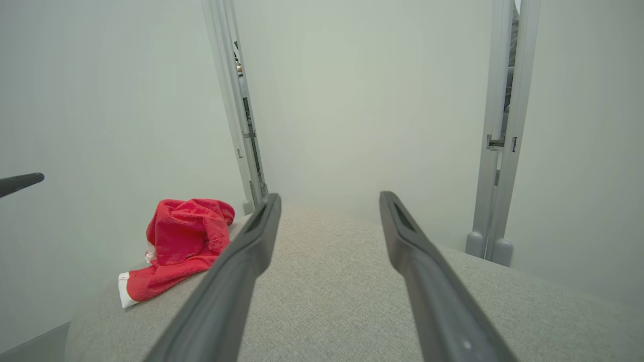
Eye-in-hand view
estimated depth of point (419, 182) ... 747 mm
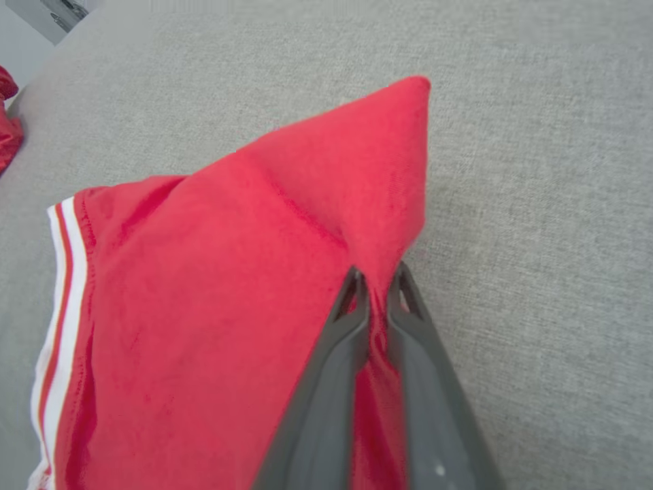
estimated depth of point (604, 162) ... 137 mm
